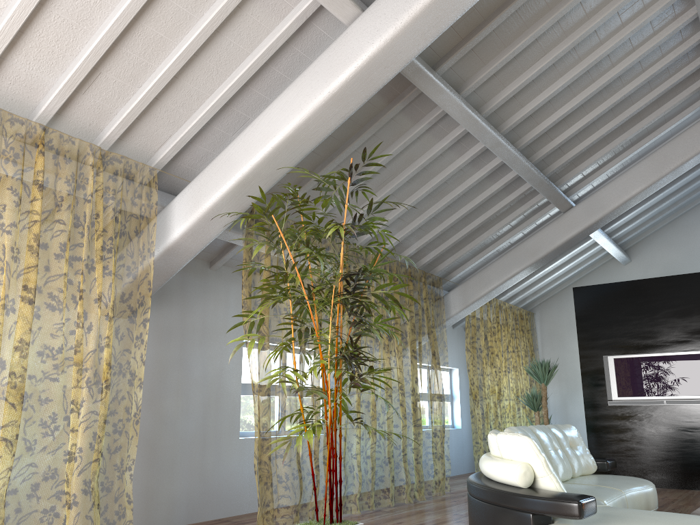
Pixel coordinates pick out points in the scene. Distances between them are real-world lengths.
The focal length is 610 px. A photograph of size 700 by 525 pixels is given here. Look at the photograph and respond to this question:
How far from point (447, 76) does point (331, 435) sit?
2.94m

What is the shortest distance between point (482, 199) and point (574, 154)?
1.09 metres

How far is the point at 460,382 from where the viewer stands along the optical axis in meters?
9.69

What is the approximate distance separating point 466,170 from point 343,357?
3171mm

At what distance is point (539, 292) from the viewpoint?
9.93m

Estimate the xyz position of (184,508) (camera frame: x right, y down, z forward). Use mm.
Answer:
(-1385, 2067, 5084)

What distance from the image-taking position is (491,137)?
17.4ft

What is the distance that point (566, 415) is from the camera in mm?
9798

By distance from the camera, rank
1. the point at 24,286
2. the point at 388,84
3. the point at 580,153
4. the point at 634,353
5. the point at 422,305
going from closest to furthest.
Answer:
the point at 388,84, the point at 580,153, the point at 634,353, the point at 422,305, the point at 24,286

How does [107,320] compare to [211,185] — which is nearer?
[211,185]

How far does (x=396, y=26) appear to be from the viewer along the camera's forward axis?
3466 millimetres

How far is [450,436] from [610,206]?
4238mm

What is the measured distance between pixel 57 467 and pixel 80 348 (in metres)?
6.00

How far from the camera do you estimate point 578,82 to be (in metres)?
5.56

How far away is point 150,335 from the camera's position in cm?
506

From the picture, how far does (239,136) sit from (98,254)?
12235 mm

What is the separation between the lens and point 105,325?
8842 millimetres

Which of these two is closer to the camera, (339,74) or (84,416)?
(339,74)

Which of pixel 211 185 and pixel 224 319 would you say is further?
pixel 224 319

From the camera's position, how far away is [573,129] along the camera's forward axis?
6127 millimetres

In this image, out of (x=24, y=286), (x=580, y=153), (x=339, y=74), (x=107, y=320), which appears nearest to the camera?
(x=339, y=74)

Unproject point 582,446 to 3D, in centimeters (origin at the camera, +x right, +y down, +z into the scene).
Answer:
(195, 154, 509)

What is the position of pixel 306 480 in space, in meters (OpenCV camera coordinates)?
(-0.63, 3.19, 8.84)
